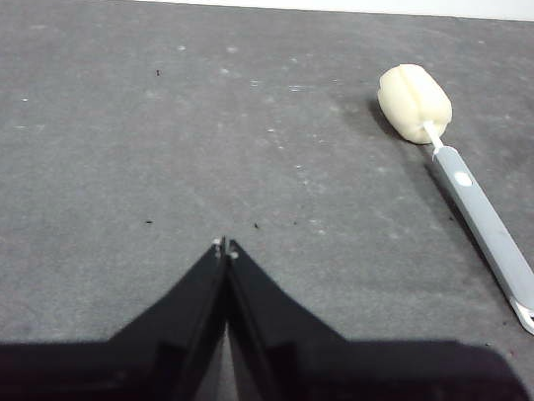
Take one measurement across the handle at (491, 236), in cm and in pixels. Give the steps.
True span ≈ 2.1 cm
Opposite edges: (479, 244), (506, 229)
Span in the image = √((506 - 479)² + (244 - 229)²) = 31 px
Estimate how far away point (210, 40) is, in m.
0.587
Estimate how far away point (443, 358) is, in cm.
5.5
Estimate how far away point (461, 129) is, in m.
0.445
